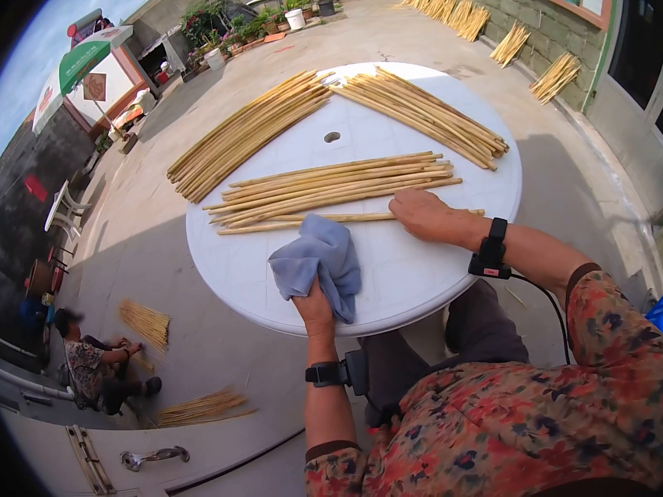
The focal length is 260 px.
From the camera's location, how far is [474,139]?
448 millimetres

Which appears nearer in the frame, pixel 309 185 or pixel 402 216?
pixel 402 216

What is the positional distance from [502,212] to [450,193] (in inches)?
4.31

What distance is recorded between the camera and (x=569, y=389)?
0.399 feet

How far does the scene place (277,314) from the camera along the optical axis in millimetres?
457

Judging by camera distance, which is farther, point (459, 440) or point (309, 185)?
point (309, 185)

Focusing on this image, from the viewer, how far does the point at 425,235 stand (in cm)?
37.4

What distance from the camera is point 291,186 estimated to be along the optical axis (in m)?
0.53

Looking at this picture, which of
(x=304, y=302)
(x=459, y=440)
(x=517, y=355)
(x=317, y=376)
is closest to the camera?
(x=459, y=440)

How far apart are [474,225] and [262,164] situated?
52.0 centimetres

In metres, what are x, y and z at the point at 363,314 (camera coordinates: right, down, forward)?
(0.052, 0.108, 0.407)

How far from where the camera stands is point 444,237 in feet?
1.15

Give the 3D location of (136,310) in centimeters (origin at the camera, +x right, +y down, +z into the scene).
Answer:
(-151.4, 47.8, 150.1)

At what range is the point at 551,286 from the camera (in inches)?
9.55

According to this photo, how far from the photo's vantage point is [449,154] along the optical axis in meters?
0.48

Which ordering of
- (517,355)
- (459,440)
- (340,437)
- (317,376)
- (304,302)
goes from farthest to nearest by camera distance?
(517,355) → (304,302) → (317,376) → (340,437) → (459,440)

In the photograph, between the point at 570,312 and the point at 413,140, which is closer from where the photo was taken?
the point at 570,312

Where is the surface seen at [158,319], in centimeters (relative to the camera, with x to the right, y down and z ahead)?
(-120.0, 48.5, 141.0)

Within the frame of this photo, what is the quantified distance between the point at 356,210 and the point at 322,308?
0.21m

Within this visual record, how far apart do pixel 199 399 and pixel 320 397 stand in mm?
1273

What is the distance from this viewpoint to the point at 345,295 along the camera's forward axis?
16.27 inches

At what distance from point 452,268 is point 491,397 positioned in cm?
23.7

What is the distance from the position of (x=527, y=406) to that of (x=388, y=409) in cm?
32.5
